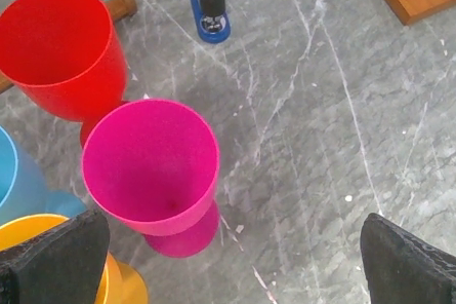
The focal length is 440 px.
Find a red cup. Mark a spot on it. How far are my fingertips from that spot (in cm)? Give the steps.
Where the fingertips would meet: pixel (232, 220), depth ≈ 14.9 cm
Red cup: pixel (54, 42), depth ≈ 35.1 cm
Forward = object depth - fingertip depth = 35.1 - 14.9 = 20.2 cm
Right of the fingertips ≈ -15.0 cm
Down from the fingertips ≈ -11.7 cm
Straight-line distance = sqrt(forward^2 + right^2 + down^2) = sqrt(20.2^2 + (-15.0)^2 + (-11.7)^2) = 27.7 cm
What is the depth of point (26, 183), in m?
0.28
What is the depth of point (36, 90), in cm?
29.0
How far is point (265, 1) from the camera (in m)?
0.52
